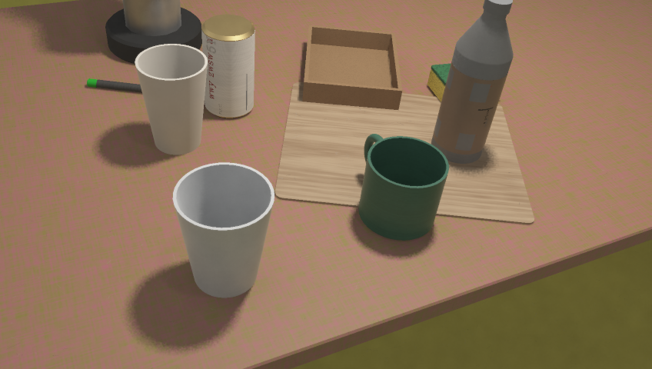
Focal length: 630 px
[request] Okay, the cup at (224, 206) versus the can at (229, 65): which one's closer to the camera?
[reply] the cup
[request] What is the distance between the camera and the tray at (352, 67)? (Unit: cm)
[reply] 95.9 cm
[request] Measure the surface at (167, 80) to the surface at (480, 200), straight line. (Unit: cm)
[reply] 39.1 cm
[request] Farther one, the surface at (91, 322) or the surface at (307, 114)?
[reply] the surface at (307, 114)
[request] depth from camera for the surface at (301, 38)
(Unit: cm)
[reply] 102.6 cm
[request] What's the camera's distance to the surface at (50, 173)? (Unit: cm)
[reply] 72.7 cm
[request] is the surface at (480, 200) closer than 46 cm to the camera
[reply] no
